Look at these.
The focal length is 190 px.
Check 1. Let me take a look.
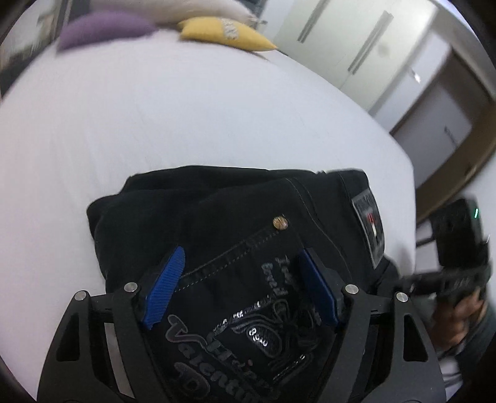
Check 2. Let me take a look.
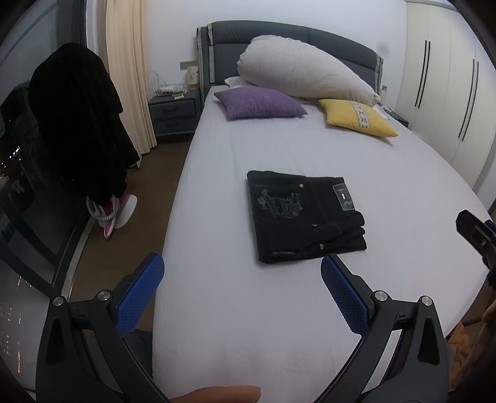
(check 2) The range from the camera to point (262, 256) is 0.303 m.
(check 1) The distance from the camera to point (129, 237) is 0.119 m.
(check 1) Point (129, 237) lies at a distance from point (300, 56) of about 2.902 m.
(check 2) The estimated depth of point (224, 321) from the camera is 0.234 m.
